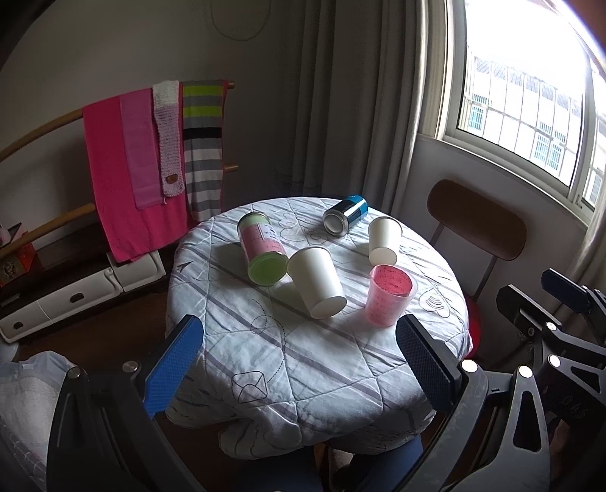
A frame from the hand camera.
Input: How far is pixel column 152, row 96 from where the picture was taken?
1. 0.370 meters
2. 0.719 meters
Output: 2
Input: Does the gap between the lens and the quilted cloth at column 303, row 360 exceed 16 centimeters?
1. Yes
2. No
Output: 1
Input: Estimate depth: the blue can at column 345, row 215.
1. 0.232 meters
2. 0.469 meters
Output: 2
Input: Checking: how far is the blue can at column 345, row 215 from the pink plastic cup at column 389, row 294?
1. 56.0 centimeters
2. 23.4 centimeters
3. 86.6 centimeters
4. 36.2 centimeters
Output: 2
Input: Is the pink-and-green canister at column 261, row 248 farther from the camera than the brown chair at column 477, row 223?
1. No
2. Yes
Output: 1
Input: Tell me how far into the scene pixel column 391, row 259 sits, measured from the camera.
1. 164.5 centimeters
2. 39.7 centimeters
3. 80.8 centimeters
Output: 2
